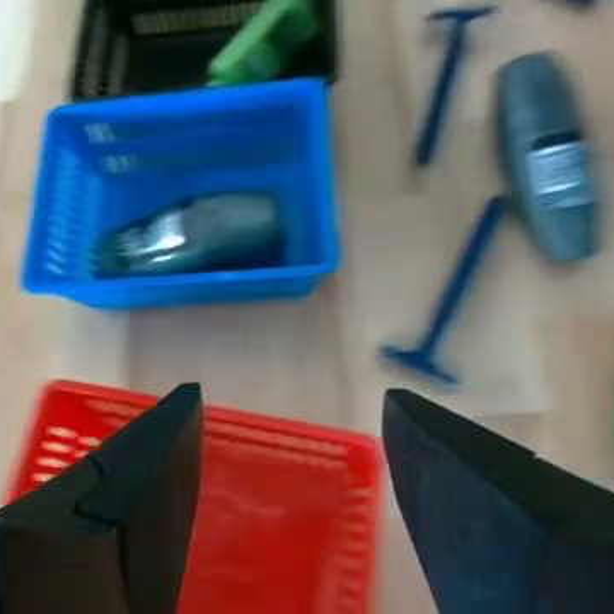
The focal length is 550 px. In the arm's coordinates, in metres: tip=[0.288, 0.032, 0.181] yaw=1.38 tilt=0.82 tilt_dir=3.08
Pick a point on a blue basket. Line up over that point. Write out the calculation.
Blue basket: pixel (188, 231)
Going straight down, the gripper lands at: (317, 513)
Error right in the picture: about -0.056 m
Error up in the picture: about 0.134 m
Picture right, in the arm's axes = (cos(yaw), sin(yaw)) = (cos(1.38), sin(1.38)) = (0.190, 0.982)
Picture up, in the arm's axes = (-sin(yaw), cos(yaw)) = (-0.982, 0.190)
Move = error right * picture right + error up * picture up = -0.056 * (0.190, 0.982) + 0.134 * (-0.982, 0.190) = (-0.142, -0.030) m
Goal = tip + move = (0.288, 0.032) + (-0.142, -0.030) = (0.146, 0.002) m
Length of the move = sqrt((-0.142)^2 + (-0.030)^2) = 0.145 m
Lined up to begin with (within 0.02 m)? 0.145 >= 0.02, so no
